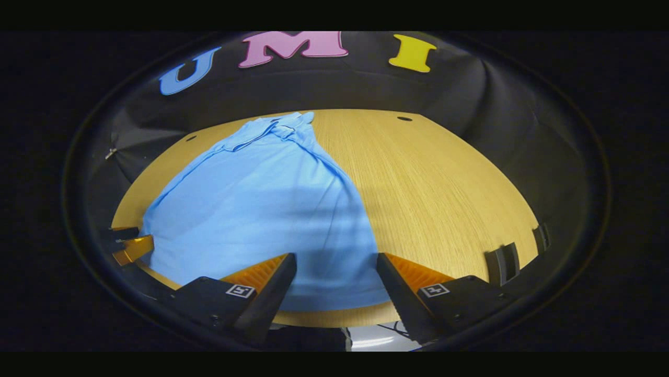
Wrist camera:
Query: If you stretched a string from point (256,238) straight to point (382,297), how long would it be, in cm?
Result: 15.3 cm
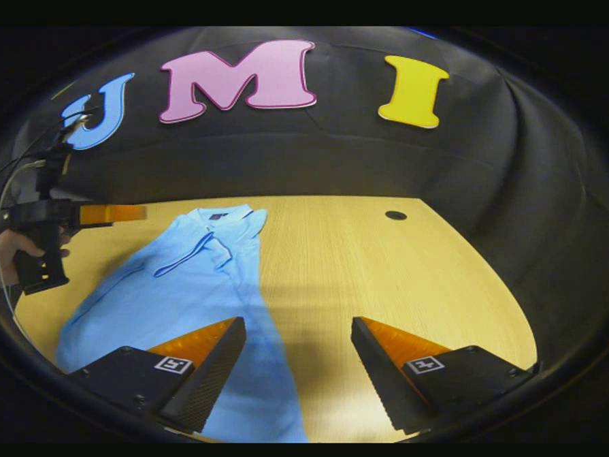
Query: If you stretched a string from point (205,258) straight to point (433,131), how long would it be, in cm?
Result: 68.2 cm
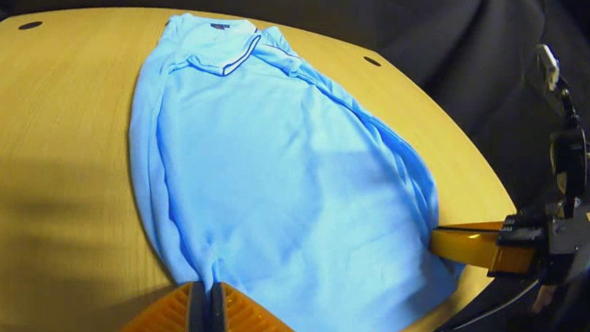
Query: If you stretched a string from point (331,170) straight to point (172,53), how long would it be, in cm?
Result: 25.7 cm
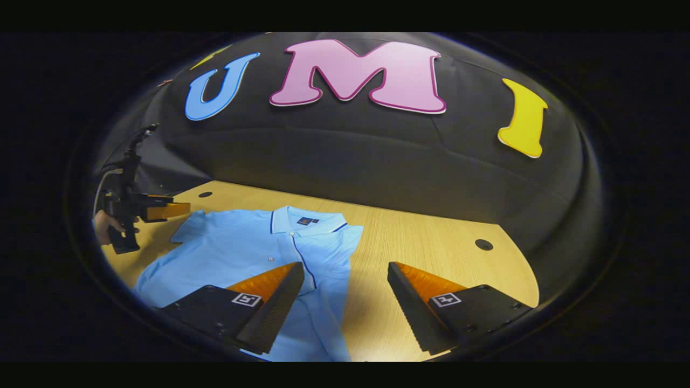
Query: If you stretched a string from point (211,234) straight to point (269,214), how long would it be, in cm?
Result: 16.9 cm
